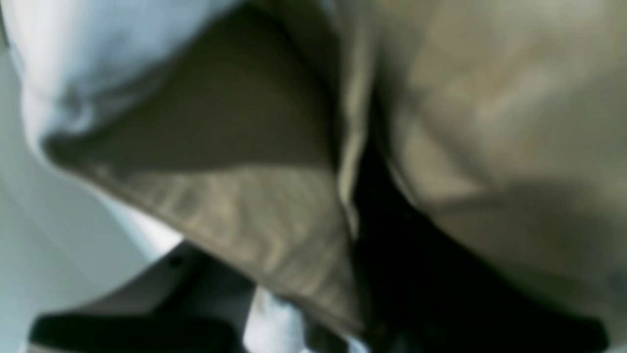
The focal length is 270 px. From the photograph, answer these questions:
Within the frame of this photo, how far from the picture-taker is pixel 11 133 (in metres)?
0.374
